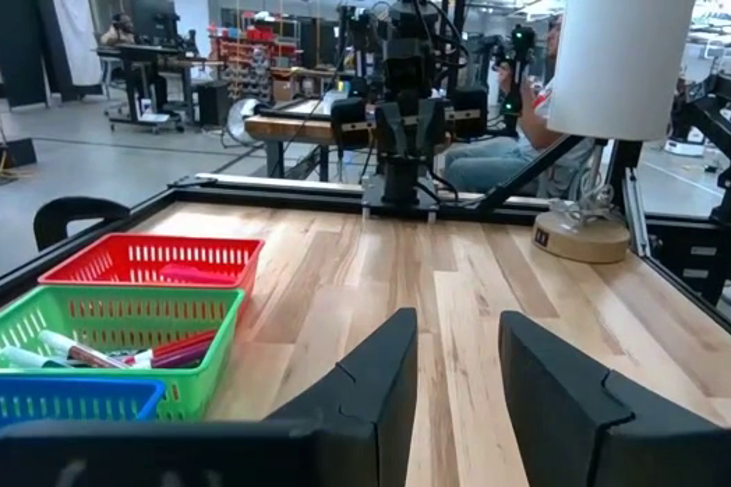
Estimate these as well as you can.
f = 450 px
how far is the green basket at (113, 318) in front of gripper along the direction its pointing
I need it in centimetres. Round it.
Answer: Close to 22cm.
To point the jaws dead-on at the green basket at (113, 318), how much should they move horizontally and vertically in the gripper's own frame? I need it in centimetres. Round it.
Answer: Shift 26cm left and 11cm down.
